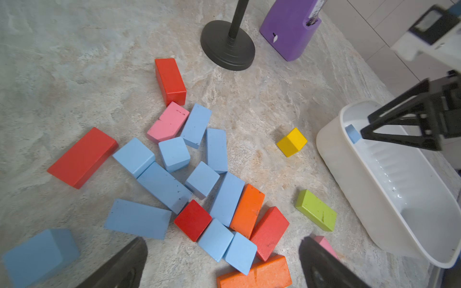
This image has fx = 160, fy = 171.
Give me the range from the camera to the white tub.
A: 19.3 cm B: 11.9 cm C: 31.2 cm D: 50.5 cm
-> C
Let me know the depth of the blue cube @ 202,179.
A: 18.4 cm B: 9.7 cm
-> A
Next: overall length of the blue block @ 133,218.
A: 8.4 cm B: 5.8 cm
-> B
